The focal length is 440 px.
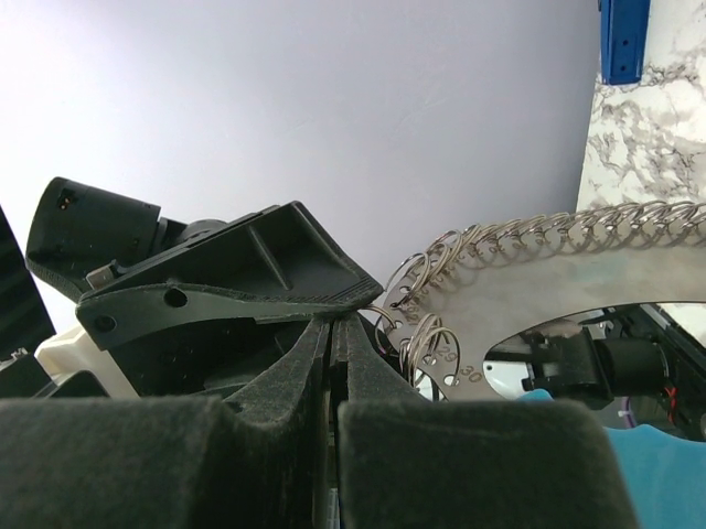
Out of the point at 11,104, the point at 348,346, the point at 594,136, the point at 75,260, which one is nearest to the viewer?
the point at 348,346

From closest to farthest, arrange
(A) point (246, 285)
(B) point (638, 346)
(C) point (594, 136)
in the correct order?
(A) point (246, 285)
(B) point (638, 346)
(C) point (594, 136)

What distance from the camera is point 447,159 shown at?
0.646 m

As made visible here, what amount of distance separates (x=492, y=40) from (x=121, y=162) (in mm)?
550

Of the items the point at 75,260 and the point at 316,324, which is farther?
the point at 75,260

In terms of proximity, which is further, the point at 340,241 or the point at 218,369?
the point at 340,241

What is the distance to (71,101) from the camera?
0.603 metres

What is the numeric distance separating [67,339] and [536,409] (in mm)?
216

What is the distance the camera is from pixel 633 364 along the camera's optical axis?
0.442m

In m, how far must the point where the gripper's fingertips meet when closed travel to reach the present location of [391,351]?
0.024

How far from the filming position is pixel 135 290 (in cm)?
16.6

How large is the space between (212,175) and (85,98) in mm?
197

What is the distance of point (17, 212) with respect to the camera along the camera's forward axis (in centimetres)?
67.7

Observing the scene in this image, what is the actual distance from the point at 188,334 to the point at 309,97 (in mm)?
492

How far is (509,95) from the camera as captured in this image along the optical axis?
0.601 meters

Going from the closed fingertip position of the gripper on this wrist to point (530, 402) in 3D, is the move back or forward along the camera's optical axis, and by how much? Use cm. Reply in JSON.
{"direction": "back", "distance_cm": 11.5}

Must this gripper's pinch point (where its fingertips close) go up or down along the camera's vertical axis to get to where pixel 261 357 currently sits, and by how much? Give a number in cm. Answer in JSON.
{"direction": "down", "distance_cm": 2.1}

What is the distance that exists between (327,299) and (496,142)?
22.48 inches

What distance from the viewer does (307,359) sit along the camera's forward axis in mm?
98

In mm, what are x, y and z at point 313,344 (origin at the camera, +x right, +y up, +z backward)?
(-10, -19, -109)

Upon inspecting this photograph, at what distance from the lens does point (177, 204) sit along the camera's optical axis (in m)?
0.667

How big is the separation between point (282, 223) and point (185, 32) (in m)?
0.512

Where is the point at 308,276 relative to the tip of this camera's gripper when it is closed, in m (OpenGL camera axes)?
(-0.010, 0.015, -0.011)

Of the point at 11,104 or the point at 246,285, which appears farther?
the point at 11,104

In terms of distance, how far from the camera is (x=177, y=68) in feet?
1.919

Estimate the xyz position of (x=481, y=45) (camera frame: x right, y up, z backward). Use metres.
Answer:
(0.168, 0.294, -0.573)

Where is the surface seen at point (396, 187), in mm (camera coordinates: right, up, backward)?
(63, 120, -665)
